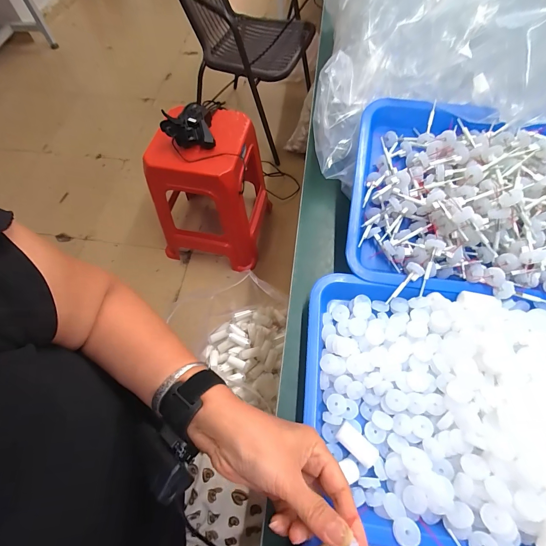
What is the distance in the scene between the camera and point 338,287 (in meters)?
0.39

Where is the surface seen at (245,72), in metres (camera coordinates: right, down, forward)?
(-0.115, -0.802, 1.211)

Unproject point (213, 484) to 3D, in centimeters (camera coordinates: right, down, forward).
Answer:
(-8.0, 27.9, 38.8)

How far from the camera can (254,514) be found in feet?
1.23

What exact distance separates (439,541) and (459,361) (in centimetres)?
16.0

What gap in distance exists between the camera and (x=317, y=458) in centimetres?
24.9

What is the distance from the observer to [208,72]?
136.7 cm

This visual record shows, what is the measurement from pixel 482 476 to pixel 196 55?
2701 millimetres

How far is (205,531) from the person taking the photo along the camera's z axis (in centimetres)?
37.6

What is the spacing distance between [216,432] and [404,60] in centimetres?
50.6

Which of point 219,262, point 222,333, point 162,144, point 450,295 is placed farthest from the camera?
point 219,262

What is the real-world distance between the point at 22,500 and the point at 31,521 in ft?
0.06

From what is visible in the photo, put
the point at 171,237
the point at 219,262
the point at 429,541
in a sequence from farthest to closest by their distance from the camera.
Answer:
the point at 219,262 > the point at 171,237 > the point at 429,541

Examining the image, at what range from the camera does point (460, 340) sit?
335 mm

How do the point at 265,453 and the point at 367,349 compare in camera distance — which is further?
the point at 367,349

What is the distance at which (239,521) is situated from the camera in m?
0.37

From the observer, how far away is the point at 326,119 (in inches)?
17.35

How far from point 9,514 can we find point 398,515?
0.30 meters

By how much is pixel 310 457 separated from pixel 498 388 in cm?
19.9

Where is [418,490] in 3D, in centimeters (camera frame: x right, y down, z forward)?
(13.3, 20.0, 28.3)

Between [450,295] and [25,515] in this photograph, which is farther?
[450,295]

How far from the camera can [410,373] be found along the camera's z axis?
13.11 inches

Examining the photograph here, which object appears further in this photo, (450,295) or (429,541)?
(450,295)
